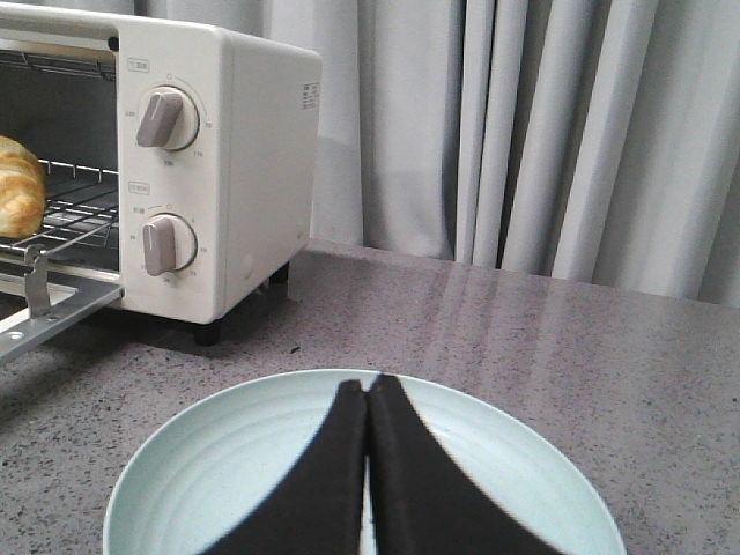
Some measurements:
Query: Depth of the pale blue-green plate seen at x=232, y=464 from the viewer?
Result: 27.1cm.
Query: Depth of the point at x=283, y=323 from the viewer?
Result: 45.0cm.
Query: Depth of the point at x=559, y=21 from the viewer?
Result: 61.4cm.
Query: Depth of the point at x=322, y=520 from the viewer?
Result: 6.7cm.
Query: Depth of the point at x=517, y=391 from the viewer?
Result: 38.6cm.
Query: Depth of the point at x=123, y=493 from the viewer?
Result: 21.9cm.
